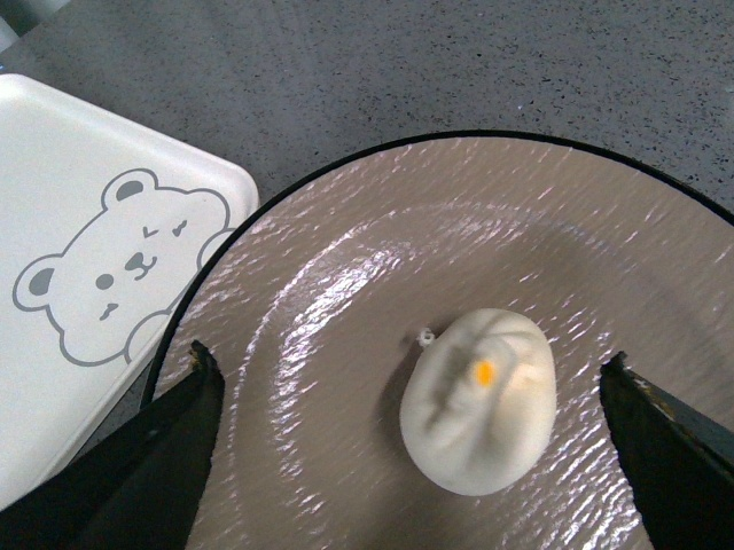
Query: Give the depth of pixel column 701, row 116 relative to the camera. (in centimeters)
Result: 23.8 centimeters
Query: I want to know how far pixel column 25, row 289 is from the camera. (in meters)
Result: 0.250 meters
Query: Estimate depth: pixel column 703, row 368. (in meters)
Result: 0.146 meters
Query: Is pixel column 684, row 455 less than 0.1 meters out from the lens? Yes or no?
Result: yes
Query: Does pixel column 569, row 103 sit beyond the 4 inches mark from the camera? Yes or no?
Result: yes
